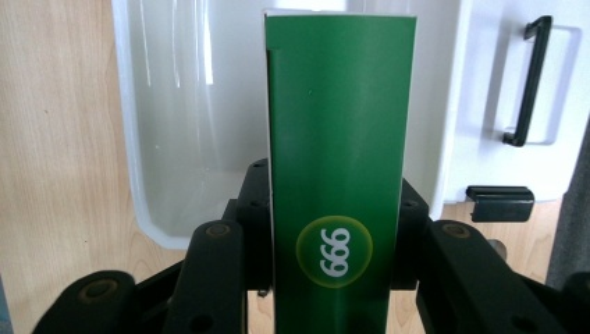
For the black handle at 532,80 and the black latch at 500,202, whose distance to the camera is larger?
the black latch
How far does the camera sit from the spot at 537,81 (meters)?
0.240 metres
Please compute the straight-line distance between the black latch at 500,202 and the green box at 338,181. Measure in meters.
0.294 metres
